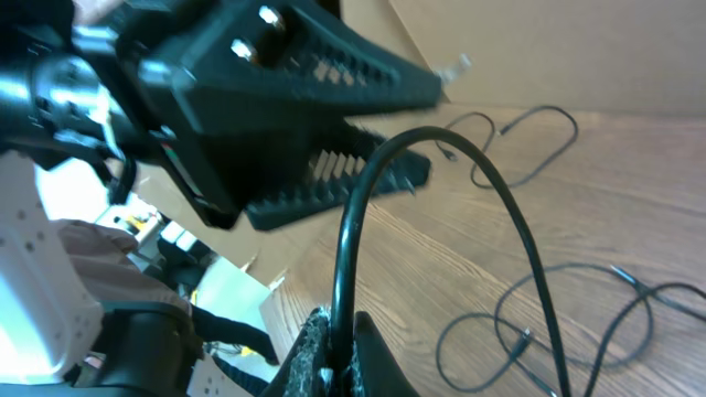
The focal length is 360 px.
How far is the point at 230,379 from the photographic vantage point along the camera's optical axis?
1.279 ft

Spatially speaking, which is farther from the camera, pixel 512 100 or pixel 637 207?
pixel 512 100

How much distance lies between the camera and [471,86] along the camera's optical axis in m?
0.910

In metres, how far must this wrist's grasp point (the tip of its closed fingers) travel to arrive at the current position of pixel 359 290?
0.713

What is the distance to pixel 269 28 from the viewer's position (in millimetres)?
126

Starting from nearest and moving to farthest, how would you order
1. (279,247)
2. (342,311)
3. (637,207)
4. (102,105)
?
(342,311) → (102,105) → (637,207) → (279,247)

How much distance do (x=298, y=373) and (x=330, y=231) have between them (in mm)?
969

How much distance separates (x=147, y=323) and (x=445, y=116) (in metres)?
0.900

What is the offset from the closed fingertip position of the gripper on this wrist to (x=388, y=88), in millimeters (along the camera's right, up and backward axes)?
(13, 70, -22)

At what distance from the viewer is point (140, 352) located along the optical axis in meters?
0.300

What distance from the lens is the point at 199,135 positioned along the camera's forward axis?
0.387ft

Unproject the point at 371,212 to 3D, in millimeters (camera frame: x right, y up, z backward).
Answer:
(56, -42, -953)

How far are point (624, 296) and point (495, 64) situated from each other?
53.4 cm

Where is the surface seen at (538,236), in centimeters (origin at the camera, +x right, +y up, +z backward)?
(31.2, -6.6, -58.7)

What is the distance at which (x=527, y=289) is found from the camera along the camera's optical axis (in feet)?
1.785

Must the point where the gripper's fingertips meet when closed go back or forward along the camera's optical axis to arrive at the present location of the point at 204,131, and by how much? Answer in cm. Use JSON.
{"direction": "forward", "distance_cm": 1.9}

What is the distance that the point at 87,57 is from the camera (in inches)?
4.12

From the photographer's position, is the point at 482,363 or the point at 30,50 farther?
the point at 482,363

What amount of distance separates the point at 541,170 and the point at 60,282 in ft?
2.340

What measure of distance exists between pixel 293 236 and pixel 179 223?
29.7 cm

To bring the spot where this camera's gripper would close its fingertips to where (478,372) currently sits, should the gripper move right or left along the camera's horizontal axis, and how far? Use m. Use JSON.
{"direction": "right", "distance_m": 0.185}

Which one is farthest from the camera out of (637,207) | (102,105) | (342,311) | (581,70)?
(581,70)

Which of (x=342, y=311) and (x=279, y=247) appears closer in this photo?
(x=342, y=311)

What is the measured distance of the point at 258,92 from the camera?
0.107 m

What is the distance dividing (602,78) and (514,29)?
7.06 inches

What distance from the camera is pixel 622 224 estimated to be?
20.19 inches

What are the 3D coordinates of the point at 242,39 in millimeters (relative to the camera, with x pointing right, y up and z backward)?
(-35, 52, -117)
